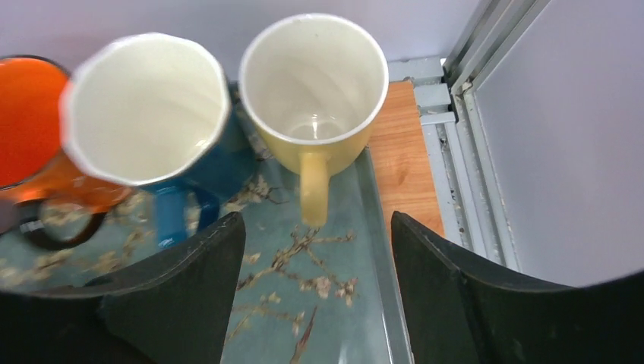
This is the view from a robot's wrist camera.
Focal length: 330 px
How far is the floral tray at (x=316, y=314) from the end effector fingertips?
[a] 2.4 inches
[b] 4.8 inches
b

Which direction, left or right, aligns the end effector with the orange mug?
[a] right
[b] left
b

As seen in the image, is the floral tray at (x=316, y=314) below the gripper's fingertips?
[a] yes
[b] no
a

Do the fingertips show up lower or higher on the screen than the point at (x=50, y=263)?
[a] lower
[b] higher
b

